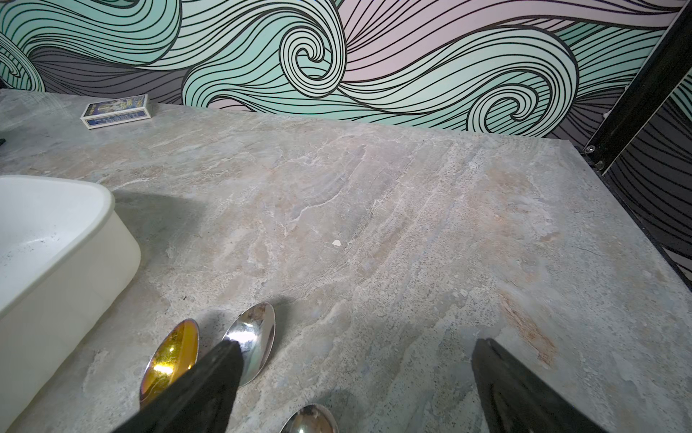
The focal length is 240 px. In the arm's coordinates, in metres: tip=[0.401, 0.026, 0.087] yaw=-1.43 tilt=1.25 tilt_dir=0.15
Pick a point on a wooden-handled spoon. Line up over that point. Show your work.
Wooden-handled spoon: at (311, 418)
Spot straight below the gripper: (350, 398)
Offset right in the image ≈ -0.023 m
Offset up in the image ≈ -0.011 m
Image right, in the arm's axes = (cos(yaw), sin(yaw)) = (cos(-1.43), sin(-1.43)) = (0.140, -0.990)
Image up, in the arm's axes = (-sin(yaw), cos(yaw)) = (0.990, 0.140)
Move = offset right × image right + offset up × image up = -0.023 × (0.140, -0.990) + (-0.011) × (0.990, 0.140) = (-0.014, 0.021) m
Target = tip + move = (0.401, 0.026) + (-0.014, 0.021) = (0.387, 0.047) m
Distance to move = √((-0.014)² + 0.021²) = 0.025 m
Lined up already (within 0.02 m)? 0.025 ≥ 0.02, so no
